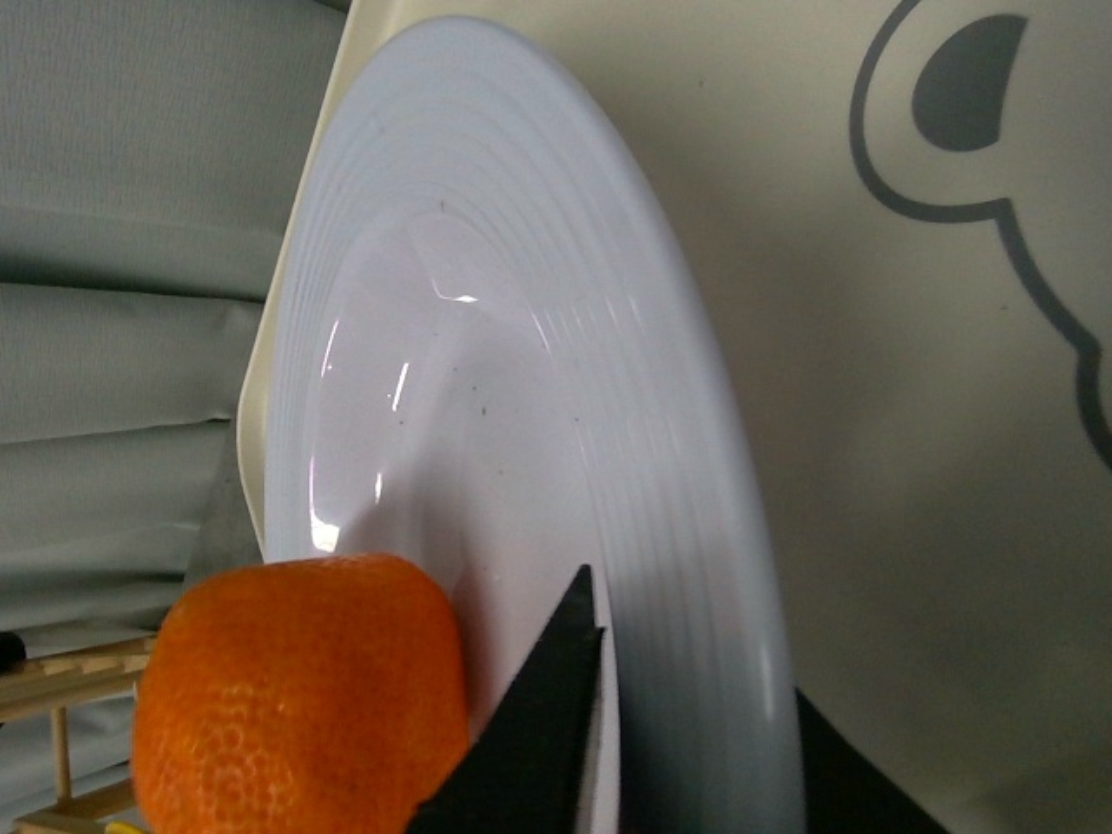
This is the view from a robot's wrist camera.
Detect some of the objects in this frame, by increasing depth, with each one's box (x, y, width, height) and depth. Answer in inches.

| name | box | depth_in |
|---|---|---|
| gray curtain | [0, 0, 344, 831] | 9.4 |
| wooden rack | [0, 638, 155, 196] | 14.8 |

